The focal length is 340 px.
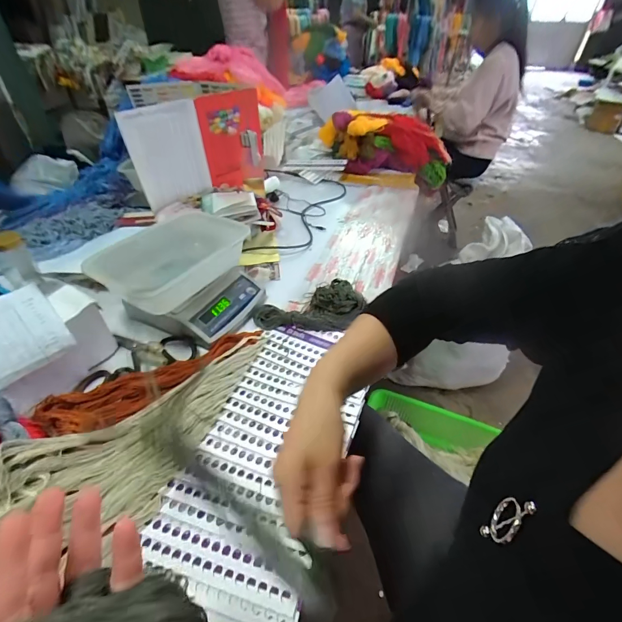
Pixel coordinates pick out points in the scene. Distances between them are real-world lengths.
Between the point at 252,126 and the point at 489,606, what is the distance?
1743 millimetres

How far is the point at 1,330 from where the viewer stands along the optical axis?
0.527m

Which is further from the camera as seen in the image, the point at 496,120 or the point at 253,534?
the point at 496,120

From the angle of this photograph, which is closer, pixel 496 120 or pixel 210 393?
pixel 210 393

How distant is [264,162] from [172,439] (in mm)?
1166

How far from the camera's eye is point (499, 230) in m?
1.093

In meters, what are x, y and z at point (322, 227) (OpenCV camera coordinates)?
(0.034, -0.258, 1.063)

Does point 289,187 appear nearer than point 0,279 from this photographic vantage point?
No

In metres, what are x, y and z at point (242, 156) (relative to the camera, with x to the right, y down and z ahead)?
(-0.235, -0.528, 1.173)

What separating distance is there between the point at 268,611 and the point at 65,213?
109.0 centimetres

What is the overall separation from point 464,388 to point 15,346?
1367mm

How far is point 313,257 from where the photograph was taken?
91.5 cm

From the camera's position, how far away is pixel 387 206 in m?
1.157

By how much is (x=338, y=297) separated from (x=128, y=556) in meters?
0.583

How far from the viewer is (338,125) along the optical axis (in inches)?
61.18

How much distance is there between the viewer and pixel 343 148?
58.10 inches

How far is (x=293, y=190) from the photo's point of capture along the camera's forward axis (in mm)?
1268

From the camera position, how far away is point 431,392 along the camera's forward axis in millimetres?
1375

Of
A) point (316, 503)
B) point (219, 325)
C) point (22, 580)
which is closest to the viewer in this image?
point (22, 580)

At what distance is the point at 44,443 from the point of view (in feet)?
1.419

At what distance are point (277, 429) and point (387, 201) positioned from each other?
0.929 m

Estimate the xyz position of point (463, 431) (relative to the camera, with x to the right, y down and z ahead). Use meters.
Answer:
(0.566, 0.447, 1.272)

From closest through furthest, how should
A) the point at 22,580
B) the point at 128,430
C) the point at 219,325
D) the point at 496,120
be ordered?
the point at 22,580 → the point at 128,430 → the point at 219,325 → the point at 496,120
